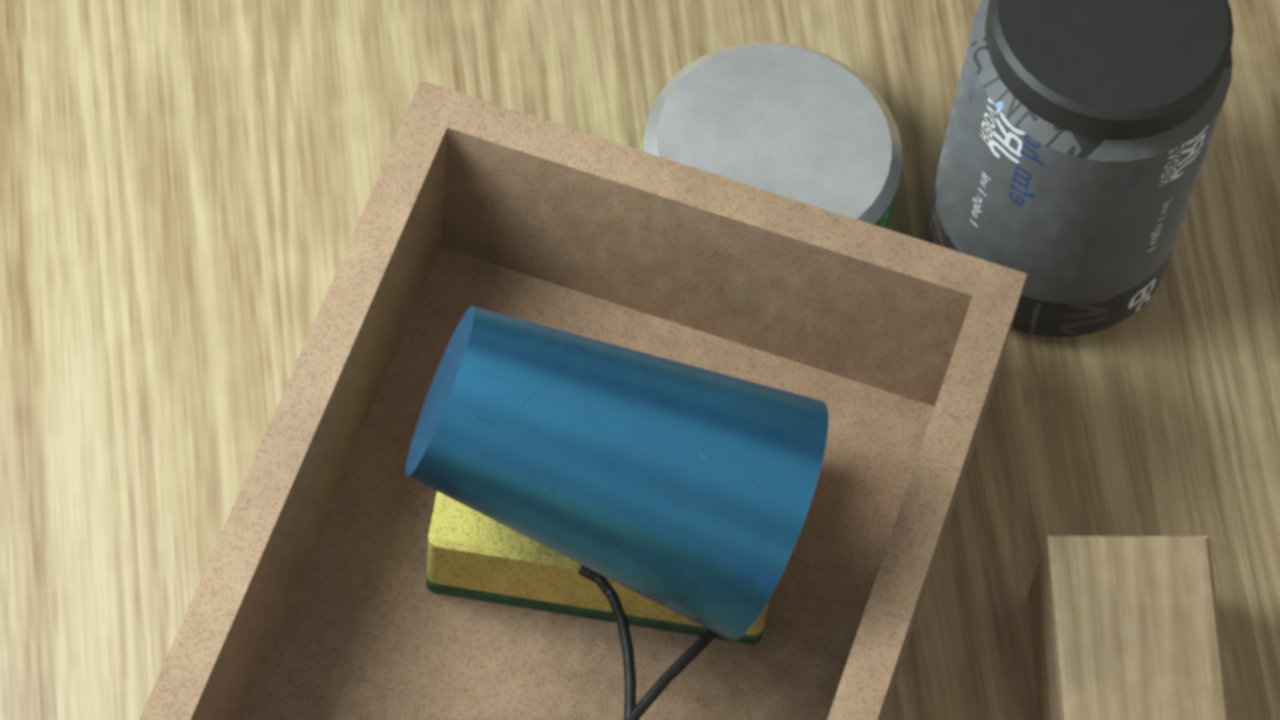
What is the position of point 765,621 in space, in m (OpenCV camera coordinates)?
(0.039, 0.082, 1.279)

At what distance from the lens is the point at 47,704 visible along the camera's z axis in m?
1.251

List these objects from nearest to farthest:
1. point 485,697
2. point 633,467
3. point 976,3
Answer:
1. point 633,467
2. point 485,697
3. point 976,3

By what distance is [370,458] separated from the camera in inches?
51.10

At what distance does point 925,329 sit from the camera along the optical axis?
4.213ft

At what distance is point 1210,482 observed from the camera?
51.89 inches

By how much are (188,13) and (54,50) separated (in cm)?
4.7

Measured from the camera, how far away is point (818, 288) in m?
1.284

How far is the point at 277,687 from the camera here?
49.45 inches

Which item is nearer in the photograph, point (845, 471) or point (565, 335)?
point (565, 335)

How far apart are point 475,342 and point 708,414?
7.1 centimetres

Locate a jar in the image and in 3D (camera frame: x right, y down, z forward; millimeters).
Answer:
[1080, 148], at (134, -64, 1241)

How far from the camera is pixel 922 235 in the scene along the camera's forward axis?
4.453 feet

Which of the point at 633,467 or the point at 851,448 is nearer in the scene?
the point at 633,467

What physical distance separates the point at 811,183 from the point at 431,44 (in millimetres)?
148

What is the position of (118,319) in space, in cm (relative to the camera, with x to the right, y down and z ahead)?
(-16.9, -1.3, 132.0)

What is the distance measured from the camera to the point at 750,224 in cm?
126.6

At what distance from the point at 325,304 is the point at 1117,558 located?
0.255 m
